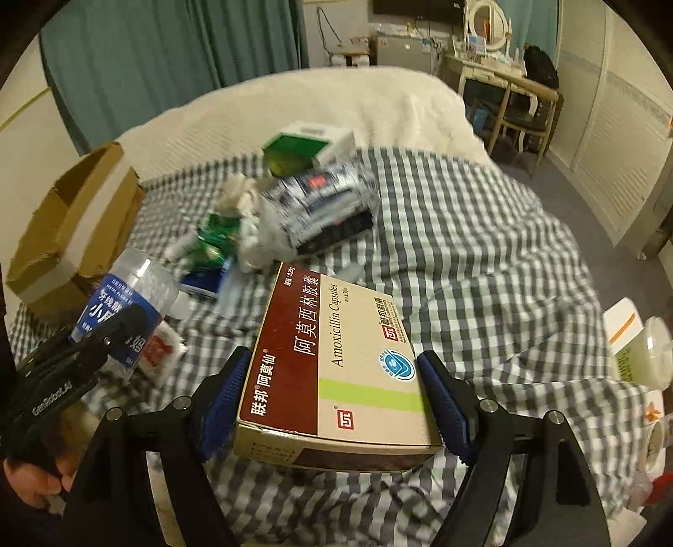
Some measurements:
Input: Could you estimate how far the spot at (315, 353) is from the camera?
a) 6 inches
b) 4 inches
Output: b
Input: Could you estimate how far the spot at (314, 333) is from the camera?
Output: 4 inches
Input: Could you estimate how far the spot at (370, 91) is from the camera?
a) 63 inches
b) 33 inches
c) 17 inches
d) 120 inches
Output: c
Input: Could you estimate how far the spot at (526, 195) is from the camera?
a) 8 inches
b) 18 inches
c) 12 inches
d) 26 inches
Output: c
Input: Could you estimate how far the spot at (408, 177) is from the camera?
a) 31 inches
b) 12 inches
c) 20 inches
Output: b
Input: Could you estimate how far the spot at (440, 404) is from the camera?
a) 3 inches
b) 6 inches
Output: a
Input: Compute the norm of the vector from the spot at (408, 177) to the spot at (145, 166).
a) 41 inches
b) 22 inches
Output: b
